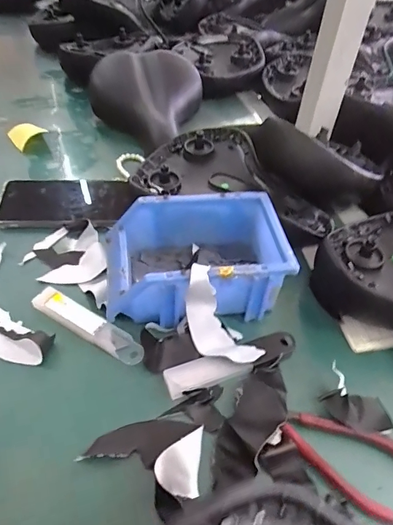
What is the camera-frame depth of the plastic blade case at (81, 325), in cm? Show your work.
Edge pixels: (37, 294), (142, 358)
Real span across the line of sight ≈ 11.9 cm
Span in the image = sqrt((142 - 37)^2 + (358 - 294)^2) = 123 px
Focal length ≈ 400 px
Depth = focal length * real span / span in the image = 400 * 11.9 / 123 = 38.7 cm
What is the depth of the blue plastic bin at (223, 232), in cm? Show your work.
Edge pixels: (107, 264), (300, 265)
Real span across the line of sight ≈ 19.9 cm
Span in the image = sqrt((300 - 107)^2 + (265 - 264)^2) = 193 px
Depth = focal length * real span / span in the image = 400 * 19.9 / 193 = 41.2 cm
